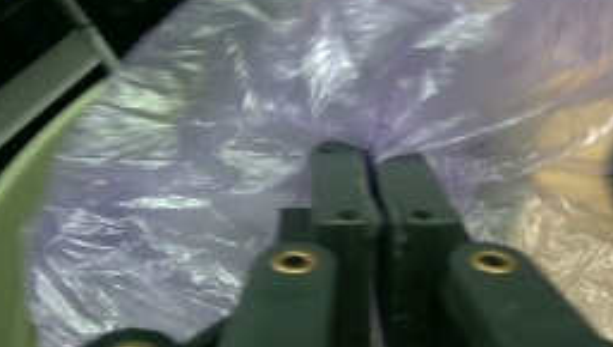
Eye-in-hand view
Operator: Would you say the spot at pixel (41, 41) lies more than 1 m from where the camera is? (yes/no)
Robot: Yes
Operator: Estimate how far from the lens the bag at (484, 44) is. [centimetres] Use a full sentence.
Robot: Along the camera's viewing axis, the bag at (484, 44) is 12 cm out.
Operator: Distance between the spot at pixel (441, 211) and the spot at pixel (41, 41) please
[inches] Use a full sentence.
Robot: The estimated distance from the spot at pixel (41, 41) to the spot at pixel (441, 211) is 89 in.
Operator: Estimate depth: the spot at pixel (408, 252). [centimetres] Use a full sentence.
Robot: From the viewpoint of this photo, the spot at pixel (408, 252) is 8 cm away.
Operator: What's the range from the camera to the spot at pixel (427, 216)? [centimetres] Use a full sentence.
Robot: The distance between the lens and the spot at pixel (427, 216) is 9 cm.
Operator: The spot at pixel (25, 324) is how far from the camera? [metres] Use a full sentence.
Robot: The spot at pixel (25, 324) has a depth from the camera of 0.20 m.
